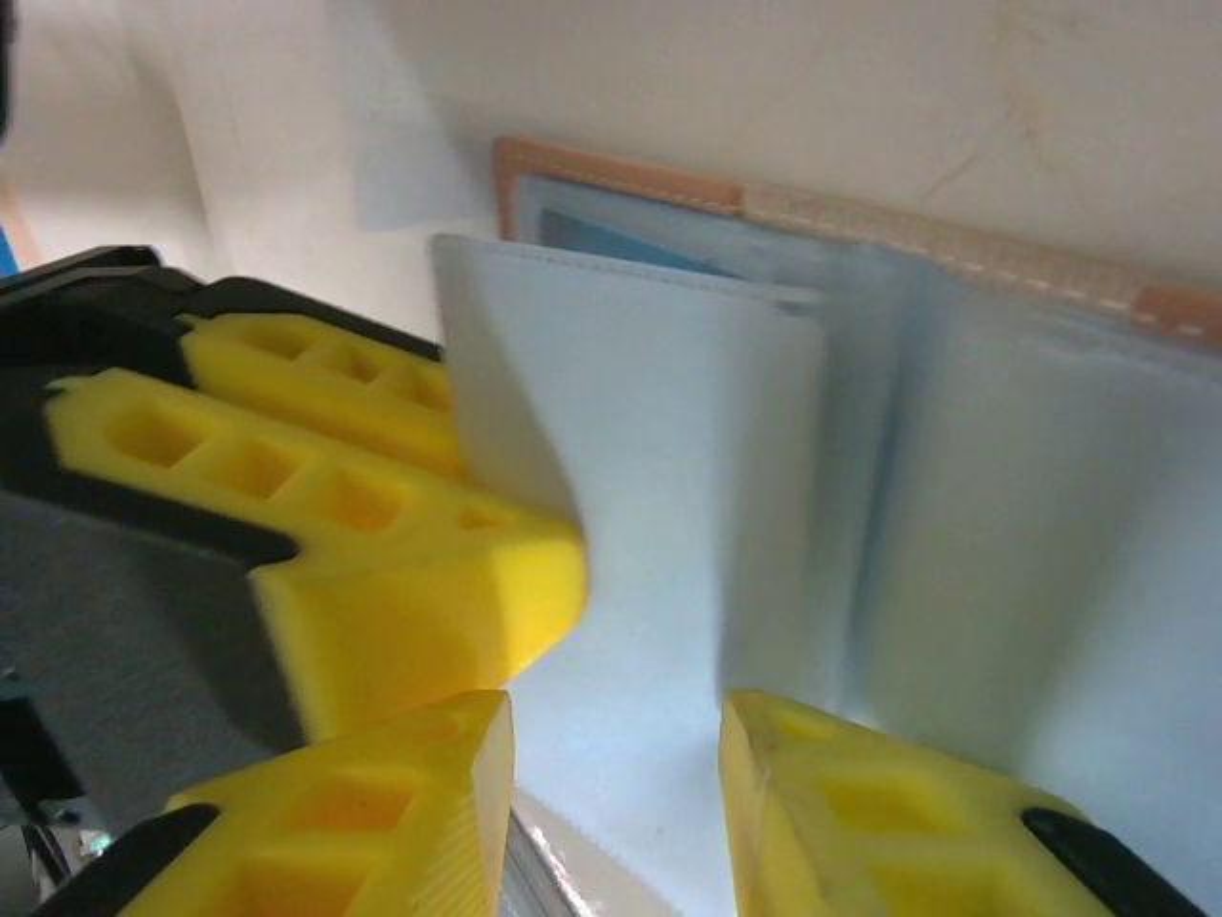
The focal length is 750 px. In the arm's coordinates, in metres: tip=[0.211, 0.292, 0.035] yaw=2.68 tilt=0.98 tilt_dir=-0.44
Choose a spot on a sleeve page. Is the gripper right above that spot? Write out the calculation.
Sleeve page: at (671, 518)
Spot straight below the gripper: (693, 688)
Offset right in the picture ≈ -0.003 m
Offset up in the picture ≈ 0.026 m
Picture right, in the arm's axes = (cos(yaw), sin(yaw)) = (cos(2.68), sin(2.68)) = (-0.895, 0.445)
Picture up, in the arm's axes = (-sin(yaw), cos(yaw)) = (-0.445, -0.895)
Move = offset right × picture right + offset up × picture up = -0.003 × (-0.895, 0.445) + 0.026 × (-0.445, -0.895) = (-0.009, -0.025) m
Target = tip + move = (0.211, 0.292) + (-0.009, -0.025) = (0.202, 0.267) m
Distance to move = √((-0.009)² + (-0.025)²) = 0.027 m
Lined up (within 0.02 m)? 0.027 ≥ 0.02, so no
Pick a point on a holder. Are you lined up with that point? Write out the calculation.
Holder: at (631, 182)
Spot straight below the gripper: (693, 688)
Offset right in the picture ≈ -0.033 m
Offset up in the picture ≈ 0.060 m
Picture right, in the arm's axes = (cos(yaw), sin(yaw)) = (cos(2.68), sin(2.68)) = (-0.895, 0.445)
Picture up, in the arm's axes = (-sin(yaw), cos(yaw)) = (-0.445, -0.895)
Move = offset right × picture right + offset up × picture up = -0.033 × (-0.895, 0.445) + 0.060 × (-0.445, -0.895) = (0.003, -0.068) m
Target = tip + move = (0.211, 0.292) + (0.003, -0.068) = (0.214, 0.224) m
Distance to move = √(0.003² + (-0.068)²) = 0.068 m
Lined up (within 0.02 m)? 0.068 ≥ 0.02, so no
